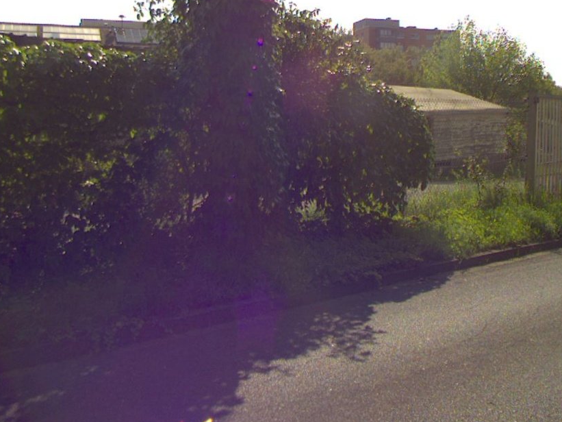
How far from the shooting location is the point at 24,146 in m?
5.73

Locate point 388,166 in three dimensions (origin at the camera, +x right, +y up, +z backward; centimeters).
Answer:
(143, 59, -923)

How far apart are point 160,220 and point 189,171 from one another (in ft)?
3.08

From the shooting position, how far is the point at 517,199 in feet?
39.4

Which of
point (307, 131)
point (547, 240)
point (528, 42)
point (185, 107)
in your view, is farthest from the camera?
point (528, 42)

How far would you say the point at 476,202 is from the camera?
444 inches

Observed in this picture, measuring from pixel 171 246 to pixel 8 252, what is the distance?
173 centimetres

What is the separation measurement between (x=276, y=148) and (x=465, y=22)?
33.5m

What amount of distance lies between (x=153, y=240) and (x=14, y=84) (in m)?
2.06

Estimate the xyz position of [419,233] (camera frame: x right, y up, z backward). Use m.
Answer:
(1.73, -0.26, -8.79)

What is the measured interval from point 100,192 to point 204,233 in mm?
1242

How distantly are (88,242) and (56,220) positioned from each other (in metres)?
0.44

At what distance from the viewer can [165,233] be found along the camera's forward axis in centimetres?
692

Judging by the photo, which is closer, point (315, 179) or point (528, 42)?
point (315, 179)

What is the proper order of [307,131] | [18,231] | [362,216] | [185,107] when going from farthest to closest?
[362,216] > [307,131] > [185,107] > [18,231]

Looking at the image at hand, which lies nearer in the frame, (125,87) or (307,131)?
(125,87)

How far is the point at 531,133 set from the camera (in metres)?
12.2

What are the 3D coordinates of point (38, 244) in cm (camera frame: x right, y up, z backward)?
(-207, -28, -572)

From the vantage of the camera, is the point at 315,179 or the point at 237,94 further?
the point at 315,179

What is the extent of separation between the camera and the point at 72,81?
5.77 metres

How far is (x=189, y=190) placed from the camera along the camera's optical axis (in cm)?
684

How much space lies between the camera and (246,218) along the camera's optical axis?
21.9ft

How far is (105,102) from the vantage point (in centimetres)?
645
